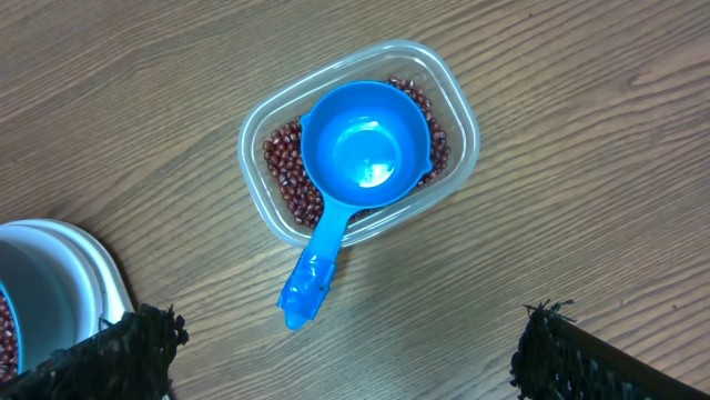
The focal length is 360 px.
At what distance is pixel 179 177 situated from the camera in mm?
320

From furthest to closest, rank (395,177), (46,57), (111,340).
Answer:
(46,57), (395,177), (111,340)

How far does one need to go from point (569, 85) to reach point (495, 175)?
10.4 centimetres

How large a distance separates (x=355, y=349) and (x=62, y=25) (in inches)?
15.70

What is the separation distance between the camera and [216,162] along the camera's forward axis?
0.320m

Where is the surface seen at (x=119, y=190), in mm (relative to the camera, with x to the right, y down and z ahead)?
(-209, -7, 321)

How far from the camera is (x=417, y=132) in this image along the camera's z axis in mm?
246

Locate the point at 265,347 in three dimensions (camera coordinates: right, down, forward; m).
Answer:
(-0.074, 0.128, 0.308)

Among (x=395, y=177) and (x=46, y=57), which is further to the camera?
(x=46, y=57)

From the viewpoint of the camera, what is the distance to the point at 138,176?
0.321 metres

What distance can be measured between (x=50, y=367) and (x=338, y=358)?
26.8cm

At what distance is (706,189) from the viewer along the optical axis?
30.5 centimetres

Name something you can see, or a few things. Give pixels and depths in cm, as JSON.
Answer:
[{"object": "scoop", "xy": [366, 145], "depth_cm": 27.2}, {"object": "tub", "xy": [460, 111], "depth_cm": 24.7}]

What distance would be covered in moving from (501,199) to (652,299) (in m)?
0.151

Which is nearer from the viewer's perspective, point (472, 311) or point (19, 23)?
point (472, 311)

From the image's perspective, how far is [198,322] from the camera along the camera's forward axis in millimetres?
311

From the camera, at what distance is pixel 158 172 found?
0.321 metres

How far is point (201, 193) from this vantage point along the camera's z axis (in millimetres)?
318
